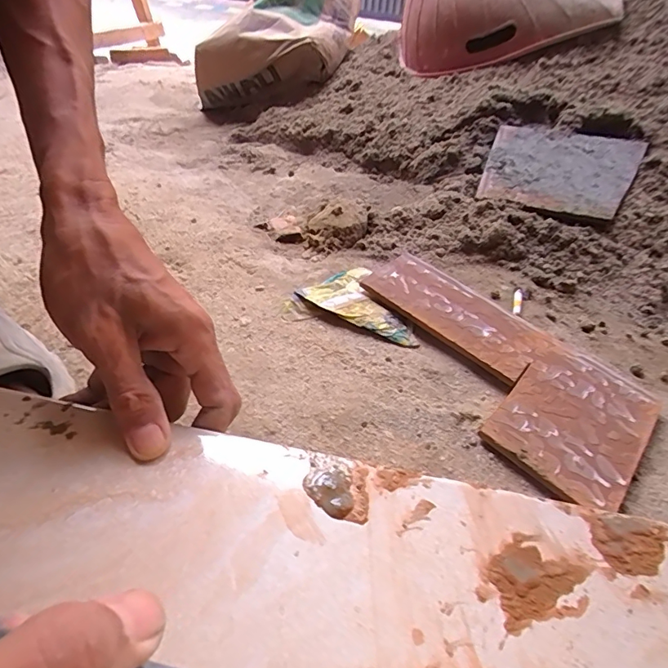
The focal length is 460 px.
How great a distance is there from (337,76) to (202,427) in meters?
0.916

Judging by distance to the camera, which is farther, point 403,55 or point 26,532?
point 403,55

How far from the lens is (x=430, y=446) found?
377 millimetres

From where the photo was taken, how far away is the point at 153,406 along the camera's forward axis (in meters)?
0.250

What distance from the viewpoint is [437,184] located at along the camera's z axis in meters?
0.676

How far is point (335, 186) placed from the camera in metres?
0.753

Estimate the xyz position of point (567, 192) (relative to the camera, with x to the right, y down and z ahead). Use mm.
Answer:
(316, -191, 617)

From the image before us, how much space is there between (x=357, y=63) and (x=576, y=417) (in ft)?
2.860

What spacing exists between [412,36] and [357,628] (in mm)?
988

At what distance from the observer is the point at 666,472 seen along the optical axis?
1.283ft

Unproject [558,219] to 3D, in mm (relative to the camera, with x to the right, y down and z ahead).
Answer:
(291, -148, 591)

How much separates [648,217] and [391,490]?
0.570 meters

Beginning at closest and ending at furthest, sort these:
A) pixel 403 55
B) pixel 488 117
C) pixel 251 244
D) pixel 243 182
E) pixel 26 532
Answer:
pixel 26 532 → pixel 251 244 → pixel 488 117 → pixel 243 182 → pixel 403 55

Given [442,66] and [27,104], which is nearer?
[27,104]

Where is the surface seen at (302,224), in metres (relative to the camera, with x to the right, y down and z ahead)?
(-0.045, -0.157, 0.660)

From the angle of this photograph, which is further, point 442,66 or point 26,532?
point 442,66

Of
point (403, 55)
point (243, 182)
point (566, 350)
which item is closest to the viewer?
point (566, 350)

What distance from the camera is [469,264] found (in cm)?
58.4

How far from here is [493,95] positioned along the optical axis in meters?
0.766

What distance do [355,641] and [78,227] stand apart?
0.239 m

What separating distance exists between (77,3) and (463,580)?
39.9 cm

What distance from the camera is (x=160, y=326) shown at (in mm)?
249

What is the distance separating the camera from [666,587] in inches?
8.56
